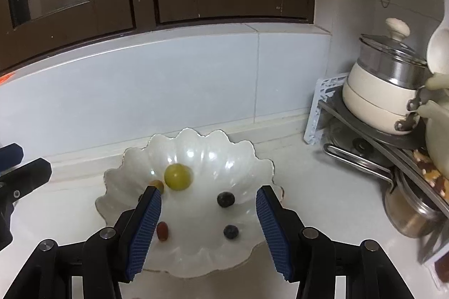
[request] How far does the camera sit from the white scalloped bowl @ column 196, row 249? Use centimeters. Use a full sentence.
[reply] The white scalloped bowl @ column 196, row 249 appears at a camera distance of 29.6cm.
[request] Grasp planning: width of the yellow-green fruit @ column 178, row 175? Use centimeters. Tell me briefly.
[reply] Width-wise, the yellow-green fruit @ column 178, row 175 comes in at 4.8cm.
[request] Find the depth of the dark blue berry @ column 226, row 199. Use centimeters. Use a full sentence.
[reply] The distance from the camera to the dark blue berry @ column 226, row 199 is 34.7cm.
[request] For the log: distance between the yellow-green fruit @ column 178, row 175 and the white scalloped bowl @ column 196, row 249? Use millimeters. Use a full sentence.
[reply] The straight-line distance between the yellow-green fruit @ column 178, row 175 and the white scalloped bowl @ column 196, row 249 is 132mm.
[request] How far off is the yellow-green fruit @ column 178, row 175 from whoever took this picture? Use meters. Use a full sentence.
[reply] The yellow-green fruit @ column 178, row 175 is at a depth of 0.375m.
